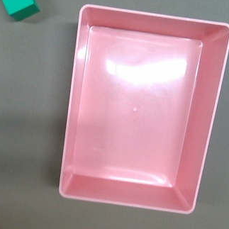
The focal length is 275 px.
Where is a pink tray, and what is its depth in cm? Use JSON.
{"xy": [72, 131], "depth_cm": 51.3}
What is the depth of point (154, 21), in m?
0.46
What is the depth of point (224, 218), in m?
0.59
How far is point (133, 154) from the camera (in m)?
0.57
